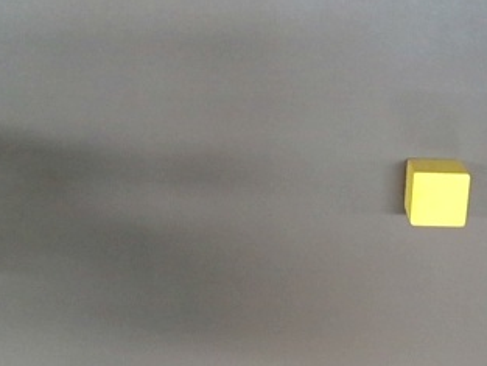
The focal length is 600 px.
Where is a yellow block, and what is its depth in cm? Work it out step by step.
Position in the image: (437, 195)
Edge pixels: (435, 225), (438, 159)
Span in pixels = √((438 − 435)² + (225 − 159)²) = 66 px
True span ≈ 6.1 cm
Depth = focal length × true span ÷ span in pixels = 600 × 6.1 ÷ 66 = 55.5 cm
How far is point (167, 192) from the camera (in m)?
0.591
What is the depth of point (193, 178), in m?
0.584
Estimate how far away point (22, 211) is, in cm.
60.5
